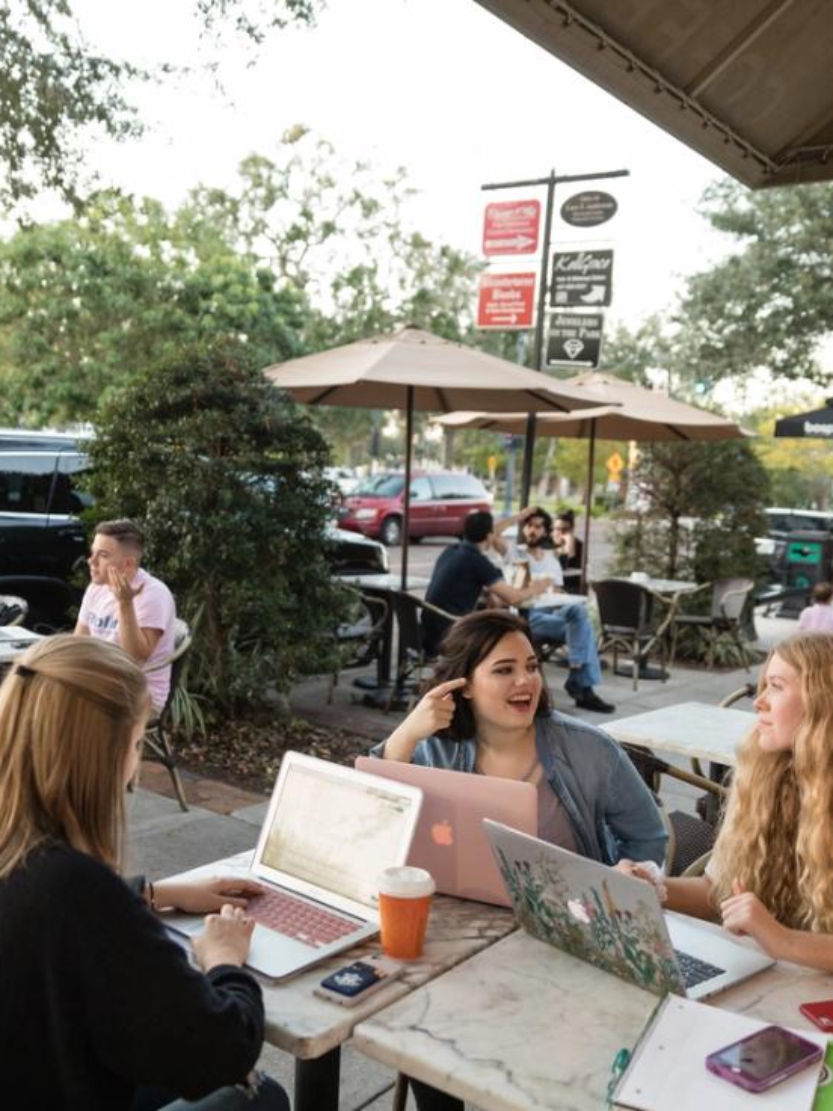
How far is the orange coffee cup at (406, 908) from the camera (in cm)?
196.1
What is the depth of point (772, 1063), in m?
1.59
